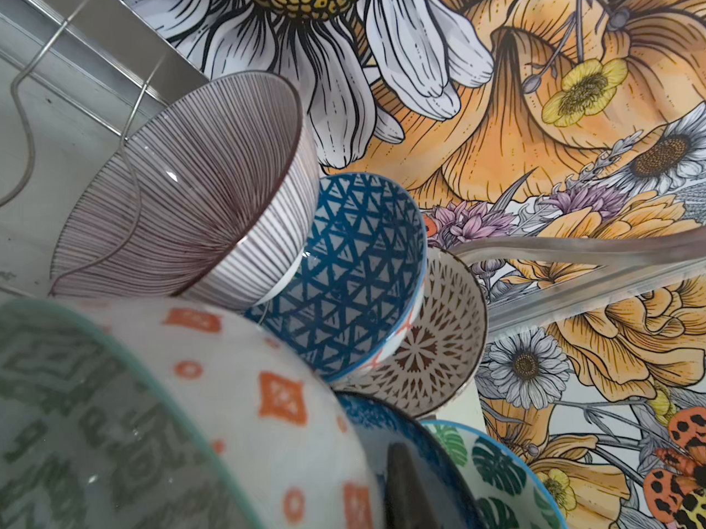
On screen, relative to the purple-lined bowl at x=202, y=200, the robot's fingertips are lower.
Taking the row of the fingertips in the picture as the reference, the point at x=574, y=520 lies below it.
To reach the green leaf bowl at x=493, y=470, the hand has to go right.
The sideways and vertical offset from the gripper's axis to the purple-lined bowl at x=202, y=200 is 8.0 cm left and 2.6 cm up.
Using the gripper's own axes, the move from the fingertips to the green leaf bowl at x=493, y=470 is 6.8 cm right, 9.3 cm down and 6.3 cm forward.
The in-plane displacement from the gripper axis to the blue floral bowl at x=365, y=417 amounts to 0.1 cm right and 3.6 cm down.
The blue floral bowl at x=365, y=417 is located 5.8 cm from the end effector's fingertips.
